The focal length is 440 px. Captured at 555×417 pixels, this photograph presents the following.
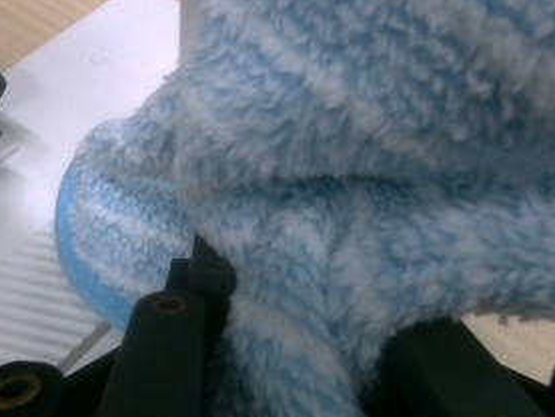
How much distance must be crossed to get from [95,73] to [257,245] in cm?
13.1

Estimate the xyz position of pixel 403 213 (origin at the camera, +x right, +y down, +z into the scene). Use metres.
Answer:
(0.020, 0.001, 0.073)

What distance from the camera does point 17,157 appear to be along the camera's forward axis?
5.81 inches

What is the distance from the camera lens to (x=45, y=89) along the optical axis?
16.3 centimetres

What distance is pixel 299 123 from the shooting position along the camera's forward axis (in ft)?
0.224

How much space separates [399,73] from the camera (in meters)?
0.064

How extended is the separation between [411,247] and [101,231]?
77mm

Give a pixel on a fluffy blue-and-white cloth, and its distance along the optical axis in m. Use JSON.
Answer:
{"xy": [405, 167], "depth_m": 0.071}

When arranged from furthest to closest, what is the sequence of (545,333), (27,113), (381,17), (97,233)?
(27,113) > (545,333) > (97,233) > (381,17)

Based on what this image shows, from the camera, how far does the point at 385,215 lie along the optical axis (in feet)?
0.240

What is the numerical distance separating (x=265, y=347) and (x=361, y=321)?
15 millimetres

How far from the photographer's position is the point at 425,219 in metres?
0.071

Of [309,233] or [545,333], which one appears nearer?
[309,233]

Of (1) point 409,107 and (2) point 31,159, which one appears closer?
(1) point 409,107

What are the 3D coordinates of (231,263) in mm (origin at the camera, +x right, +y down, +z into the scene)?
(-9, 10, 80)

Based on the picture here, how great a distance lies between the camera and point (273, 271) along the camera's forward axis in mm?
71

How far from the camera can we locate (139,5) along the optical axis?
187 mm

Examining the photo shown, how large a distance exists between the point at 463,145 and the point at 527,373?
0.287ft
